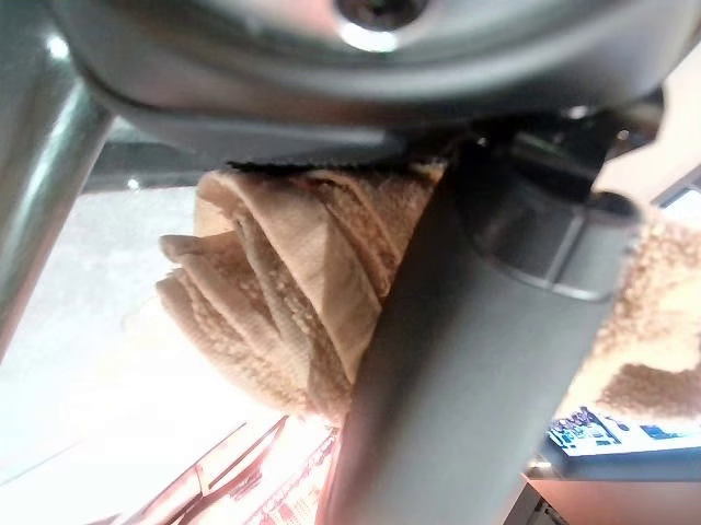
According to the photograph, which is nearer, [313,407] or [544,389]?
[544,389]

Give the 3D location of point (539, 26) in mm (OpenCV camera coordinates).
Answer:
(22, -32, 42)

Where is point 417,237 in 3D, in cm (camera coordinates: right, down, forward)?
(1.1, -0.7, 6.5)

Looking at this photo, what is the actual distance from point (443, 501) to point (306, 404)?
1.55 inches

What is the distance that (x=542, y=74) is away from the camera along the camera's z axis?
4.8cm

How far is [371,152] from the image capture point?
0.07 m

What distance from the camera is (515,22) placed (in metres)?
0.04

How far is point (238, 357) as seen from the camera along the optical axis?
0.09 m

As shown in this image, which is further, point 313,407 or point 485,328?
point 313,407

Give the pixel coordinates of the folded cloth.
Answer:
(286, 317)

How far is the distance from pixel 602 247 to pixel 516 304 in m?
0.02

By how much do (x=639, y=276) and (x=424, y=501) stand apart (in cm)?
7.1

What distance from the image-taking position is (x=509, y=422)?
6.2 centimetres

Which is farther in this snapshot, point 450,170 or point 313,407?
point 313,407

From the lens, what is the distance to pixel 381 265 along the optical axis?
7.7cm

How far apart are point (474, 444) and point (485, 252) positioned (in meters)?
0.04

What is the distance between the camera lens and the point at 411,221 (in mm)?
76

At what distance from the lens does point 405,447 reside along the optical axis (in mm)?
65
